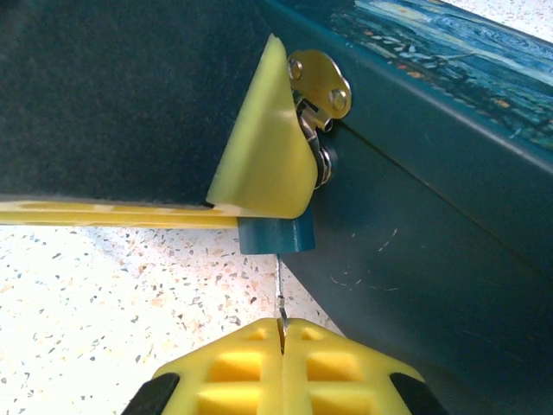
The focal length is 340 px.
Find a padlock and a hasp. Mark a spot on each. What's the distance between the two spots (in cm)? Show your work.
Padlock: pixel (275, 235), depth: about 8.4 cm
Hasp: pixel (321, 79), depth: about 7.8 cm
Difference across the image: about 3.8 cm
Depth difference = 8.4 - 7.8 = 0.6 cm
Distance = sqrt(difference across the image^2 + depth difference^2) = sqrt(3.8^2 + 0.6^2) = 3.8 cm
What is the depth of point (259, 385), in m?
0.061
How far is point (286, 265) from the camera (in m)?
0.158
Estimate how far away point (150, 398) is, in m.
0.057
